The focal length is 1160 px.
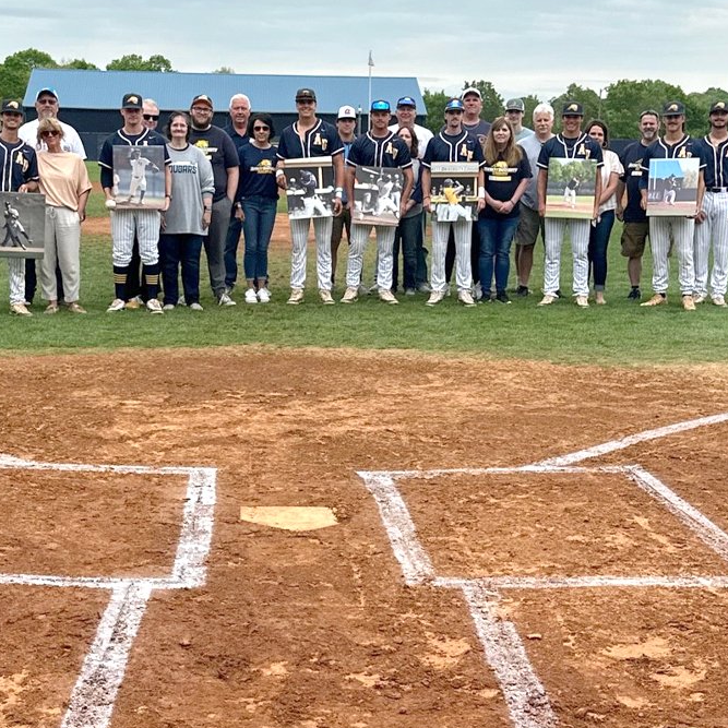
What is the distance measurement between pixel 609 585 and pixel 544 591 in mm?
297

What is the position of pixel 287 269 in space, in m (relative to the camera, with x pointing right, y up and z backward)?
(-1.06, 1.32, -15.96)

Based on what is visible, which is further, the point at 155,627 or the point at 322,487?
the point at 322,487

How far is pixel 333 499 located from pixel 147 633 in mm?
1809

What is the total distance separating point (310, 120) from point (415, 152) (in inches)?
48.9

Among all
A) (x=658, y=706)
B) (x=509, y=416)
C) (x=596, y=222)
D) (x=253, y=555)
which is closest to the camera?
(x=658, y=706)

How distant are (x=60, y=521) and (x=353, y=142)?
24.7ft

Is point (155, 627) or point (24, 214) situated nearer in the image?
point (155, 627)

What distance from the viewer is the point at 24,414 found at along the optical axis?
751 cm

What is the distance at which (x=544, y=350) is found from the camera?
1001cm

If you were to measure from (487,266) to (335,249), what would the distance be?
5.81 feet

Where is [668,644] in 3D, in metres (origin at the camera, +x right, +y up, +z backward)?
(1.12, -1.03, -4.41)

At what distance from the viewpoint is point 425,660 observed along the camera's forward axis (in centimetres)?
418

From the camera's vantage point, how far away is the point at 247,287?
13.6m

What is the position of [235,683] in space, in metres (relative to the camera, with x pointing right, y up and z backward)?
(-0.44, -1.08, -3.98)

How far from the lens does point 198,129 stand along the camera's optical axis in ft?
39.3

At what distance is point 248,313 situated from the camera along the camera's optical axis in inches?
460

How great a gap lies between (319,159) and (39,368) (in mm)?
4210

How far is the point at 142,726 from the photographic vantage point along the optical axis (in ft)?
12.0

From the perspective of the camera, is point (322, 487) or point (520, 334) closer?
point (322, 487)

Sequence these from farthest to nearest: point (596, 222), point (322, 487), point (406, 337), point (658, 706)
point (596, 222) > point (406, 337) > point (322, 487) > point (658, 706)

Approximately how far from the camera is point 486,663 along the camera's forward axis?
418 centimetres

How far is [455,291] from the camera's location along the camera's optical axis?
1311 cm
